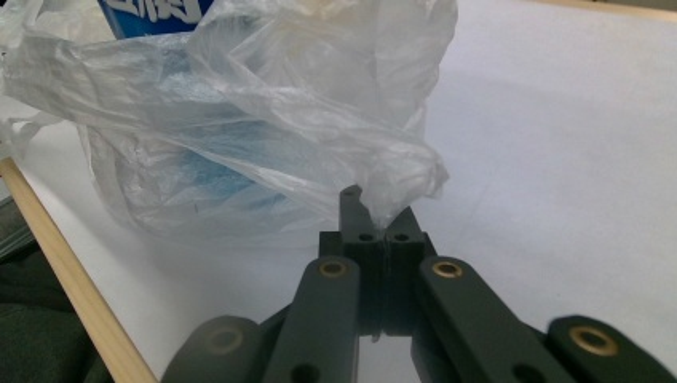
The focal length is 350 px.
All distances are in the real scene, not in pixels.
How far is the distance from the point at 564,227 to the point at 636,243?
0.115 feet

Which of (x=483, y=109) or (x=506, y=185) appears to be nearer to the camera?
(x=506, y=185)

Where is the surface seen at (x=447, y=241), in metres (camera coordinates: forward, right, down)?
(0.206, 0.065, 0.030)

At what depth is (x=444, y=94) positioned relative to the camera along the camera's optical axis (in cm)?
30.2

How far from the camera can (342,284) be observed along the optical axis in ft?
0.217

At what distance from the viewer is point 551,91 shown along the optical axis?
0.941 feet

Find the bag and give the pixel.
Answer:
[264,102]

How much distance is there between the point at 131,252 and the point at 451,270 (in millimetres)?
228

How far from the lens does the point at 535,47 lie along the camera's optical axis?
1.101 feet

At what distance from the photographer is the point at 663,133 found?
24.1cm

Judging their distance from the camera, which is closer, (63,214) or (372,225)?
(372,225)

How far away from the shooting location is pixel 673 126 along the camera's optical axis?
24.4cm

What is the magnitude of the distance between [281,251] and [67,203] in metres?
0.191

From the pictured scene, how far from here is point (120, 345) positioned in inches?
7.62

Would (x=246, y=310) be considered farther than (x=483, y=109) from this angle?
No

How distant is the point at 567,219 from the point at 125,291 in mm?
272

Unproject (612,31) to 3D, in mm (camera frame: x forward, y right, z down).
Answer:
(337, 269, -157)

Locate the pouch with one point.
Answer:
(147,13)

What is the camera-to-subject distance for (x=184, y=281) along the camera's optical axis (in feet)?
0.691
